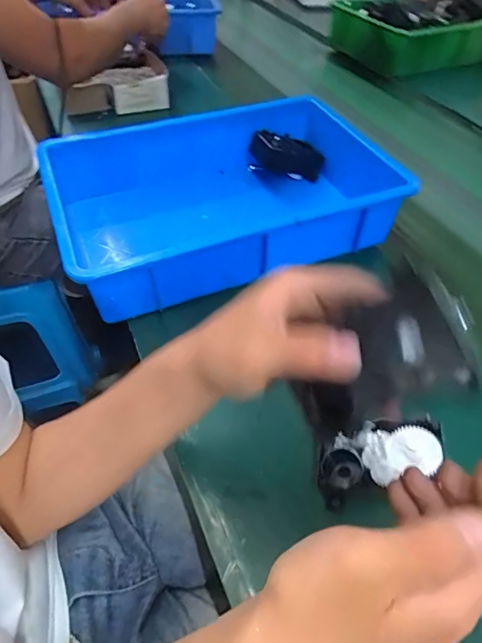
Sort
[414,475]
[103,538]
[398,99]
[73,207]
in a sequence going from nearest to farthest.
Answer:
[414,475]
[103,538]
[73,207]
[398,99]

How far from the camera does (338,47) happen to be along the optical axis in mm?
1146

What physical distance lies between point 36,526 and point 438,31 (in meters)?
1.231

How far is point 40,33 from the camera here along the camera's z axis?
2.063ft

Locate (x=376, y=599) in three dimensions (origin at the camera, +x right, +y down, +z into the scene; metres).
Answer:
(0.057, 0.116, 0.177)

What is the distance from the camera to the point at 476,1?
1139mm

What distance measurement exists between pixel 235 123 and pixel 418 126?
425 mm

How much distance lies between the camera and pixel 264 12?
1.431 metres

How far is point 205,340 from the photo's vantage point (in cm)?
28.3

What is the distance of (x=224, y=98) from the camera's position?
0.993m

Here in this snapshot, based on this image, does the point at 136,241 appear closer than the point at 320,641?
No

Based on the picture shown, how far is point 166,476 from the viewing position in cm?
44.7

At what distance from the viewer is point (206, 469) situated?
38.3 cm

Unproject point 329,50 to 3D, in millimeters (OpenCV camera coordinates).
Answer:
(250, -762, 1189)

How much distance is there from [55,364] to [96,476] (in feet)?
2.589

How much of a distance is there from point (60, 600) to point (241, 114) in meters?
0.626

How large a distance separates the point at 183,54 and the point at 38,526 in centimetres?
104.7

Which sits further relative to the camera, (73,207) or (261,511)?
(73,207)

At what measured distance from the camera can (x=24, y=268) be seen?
83.5cm

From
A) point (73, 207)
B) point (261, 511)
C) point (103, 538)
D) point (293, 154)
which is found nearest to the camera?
point (261, 511)

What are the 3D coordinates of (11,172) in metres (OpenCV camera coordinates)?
(-0.428, -0.278, 0.788)

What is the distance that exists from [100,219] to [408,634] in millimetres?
570

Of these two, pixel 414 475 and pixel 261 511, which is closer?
pixel 414 475
